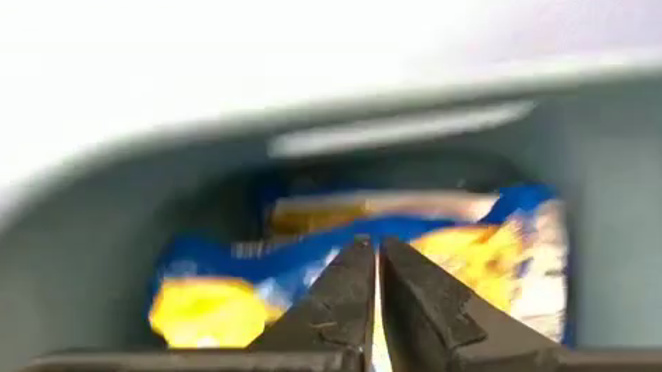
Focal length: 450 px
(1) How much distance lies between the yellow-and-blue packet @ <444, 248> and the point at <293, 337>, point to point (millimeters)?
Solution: 90 millimeters
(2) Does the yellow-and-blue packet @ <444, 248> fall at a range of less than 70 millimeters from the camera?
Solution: No
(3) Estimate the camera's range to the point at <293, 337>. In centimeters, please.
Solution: 6.1 centimeters
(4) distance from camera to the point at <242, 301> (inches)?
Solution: 5.5 inches
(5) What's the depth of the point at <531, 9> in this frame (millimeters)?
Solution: 197 millimeters
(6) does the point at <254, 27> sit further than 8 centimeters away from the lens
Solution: Yes
